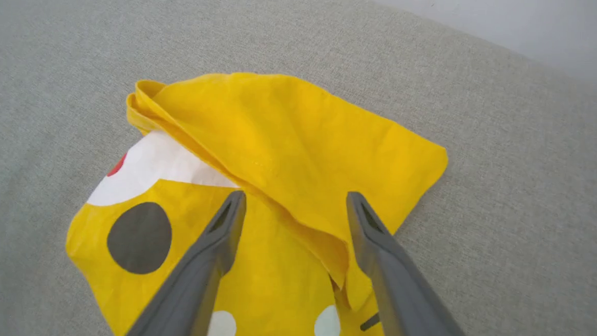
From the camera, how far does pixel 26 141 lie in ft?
0.715

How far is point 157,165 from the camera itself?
0.401ft

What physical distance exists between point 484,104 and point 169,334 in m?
0.269

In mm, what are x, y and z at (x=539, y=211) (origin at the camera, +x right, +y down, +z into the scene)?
(179, 33, 184)

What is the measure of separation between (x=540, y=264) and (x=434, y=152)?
0.106m

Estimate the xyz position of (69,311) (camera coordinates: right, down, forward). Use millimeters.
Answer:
(-173, 109, 183)

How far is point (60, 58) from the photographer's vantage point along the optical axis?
25.0cm

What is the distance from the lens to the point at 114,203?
0.393 feet

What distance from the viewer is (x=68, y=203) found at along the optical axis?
0.650 ft

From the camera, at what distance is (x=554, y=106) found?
221 mm

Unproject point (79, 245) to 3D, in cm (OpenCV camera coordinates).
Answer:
(-10.4, 3.7, 11.7)

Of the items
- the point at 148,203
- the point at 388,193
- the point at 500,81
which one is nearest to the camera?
the point at 148,203

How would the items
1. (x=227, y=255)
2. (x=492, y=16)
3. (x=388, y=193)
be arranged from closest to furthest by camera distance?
(x=227, y=255), (x=388, y=193), (x=492, y=16)

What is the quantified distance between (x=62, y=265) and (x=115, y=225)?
0.132 m

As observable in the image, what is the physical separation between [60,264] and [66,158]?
8.7cm

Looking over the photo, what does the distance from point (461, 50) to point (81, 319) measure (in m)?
0.400

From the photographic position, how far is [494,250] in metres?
0.175

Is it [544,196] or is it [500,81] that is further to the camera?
[500,81]

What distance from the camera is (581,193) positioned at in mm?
189

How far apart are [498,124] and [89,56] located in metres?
0.391

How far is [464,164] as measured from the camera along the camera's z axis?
19.7 centimetres

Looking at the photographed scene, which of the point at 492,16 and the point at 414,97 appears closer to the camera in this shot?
the point at 414,97

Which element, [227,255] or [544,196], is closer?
[227,255]
